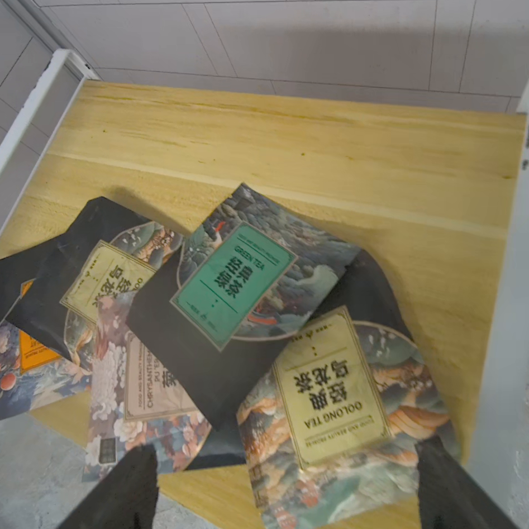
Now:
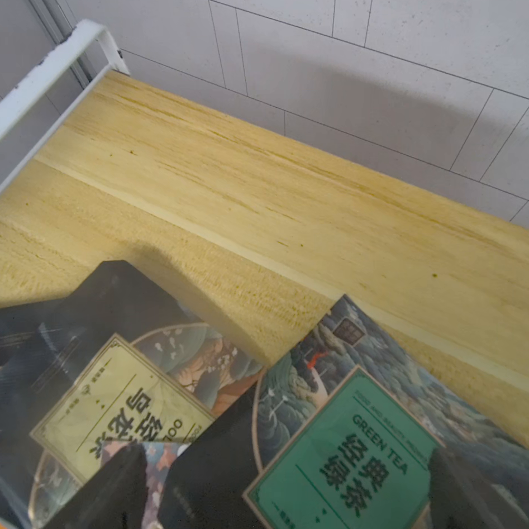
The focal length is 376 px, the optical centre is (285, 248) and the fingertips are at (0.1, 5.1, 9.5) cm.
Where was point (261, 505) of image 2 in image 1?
[180, 304]
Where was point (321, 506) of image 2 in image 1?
[214, 298]
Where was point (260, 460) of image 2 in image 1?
[180, 282]
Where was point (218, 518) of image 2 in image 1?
[158, 317]
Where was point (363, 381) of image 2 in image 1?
[244, 228]
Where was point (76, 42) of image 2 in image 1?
[54, 65]
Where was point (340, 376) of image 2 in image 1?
[231, 229]
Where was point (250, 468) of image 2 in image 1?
[174, 288]
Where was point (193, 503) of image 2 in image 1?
[145, 312]
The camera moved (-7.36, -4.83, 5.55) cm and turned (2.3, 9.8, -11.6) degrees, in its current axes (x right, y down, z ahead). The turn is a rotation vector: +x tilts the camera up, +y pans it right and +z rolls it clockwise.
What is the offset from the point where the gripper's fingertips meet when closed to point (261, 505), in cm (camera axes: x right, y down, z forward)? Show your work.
Same point in image 1: (180, 304)
Lens distortion: small
Corrected for the turn = (180, 304) rotated by (-2.3, -9.8, 11.6) degrees = (94, 293)
Disparity in y = 293 - 505 = -212 px
Pixels from centre = 293 - 248 = 45 px
Depth = (focal length × move down - pixels from centre × move ahead) / disparity = (376 × (-4.83) - 45 × 5.55) / (-212) = (-1816.08 - 249.75) / (-212) = -2065.83 / (-212) = 9.7 cm
Right of the camera ≈ -0.6 cm
Down from the camera ≈ 6.2 cm
Offset = (right, down, depth) - fingertips = (-0.6, 6.2, 9.7) - (0.1, 5.1, 9.5) = (-0.7, 1.1, 0.2) cm
Between the fingers? maybe
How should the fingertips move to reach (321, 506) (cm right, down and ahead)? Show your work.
Same point in image 1: (214, 298)
Lens distortion: small
Corrected for the turn = (214, 298) rotated by (-2.3, -9.8, 11.6) degrees = (133, 293)
Disparity in y = 293 - 506 = -213 px
Pixels from centre = 293 - 248 = 45 px
Depth = (focal length × move down - pixels from centre × move ahead) / disparity = (376 × (-4.83) - 45 × 5.55) / (-213) = (-1816.08 - 249.75) / (-213) = -2065.83 / (-213) = 9.7 cm
Right of the camera ≈ 1.0 cm
Down from the camera ≈ 6.2 cm
Offset = (right, down, depth) - fingertips = (1.0, 6.2, 9.7) - (0.1, 5.1, 9.5) = (0.9, 1.1, 0.2) cm
Between the fingers? maybe
